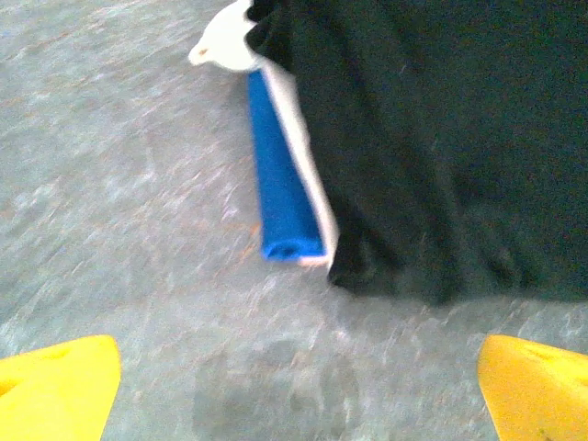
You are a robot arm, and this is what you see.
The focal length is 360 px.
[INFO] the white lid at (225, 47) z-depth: 0.23 m
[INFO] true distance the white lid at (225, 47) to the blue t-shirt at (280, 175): 0.10 m
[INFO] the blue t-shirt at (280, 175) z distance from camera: 0.20 m
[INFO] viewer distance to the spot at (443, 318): 0.22 m
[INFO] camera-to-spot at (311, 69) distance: 0.15 m
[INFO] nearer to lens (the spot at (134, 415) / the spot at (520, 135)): the spot at (520, 135)
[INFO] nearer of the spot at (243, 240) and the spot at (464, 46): the spot at (464, 46)
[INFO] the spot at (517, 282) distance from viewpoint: 0.16 m
